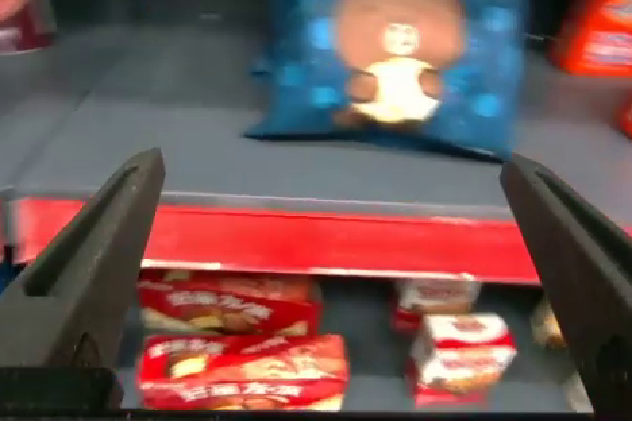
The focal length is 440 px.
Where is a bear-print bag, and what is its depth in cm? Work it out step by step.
Pixel: (395, 54)
Edge pixels: (274, 27), (521, 47)
Size in pixels = √((521 - 274)² + (47 - 27)²) = 248 px
Physical size ≈ 17.2 cm
Distance = focal length × physical size / size in pixels = 440 × 17.2 / 248 = 30.5 cm
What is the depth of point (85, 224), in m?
0.091
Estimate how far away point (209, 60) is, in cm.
44.8
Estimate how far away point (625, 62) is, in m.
0.468
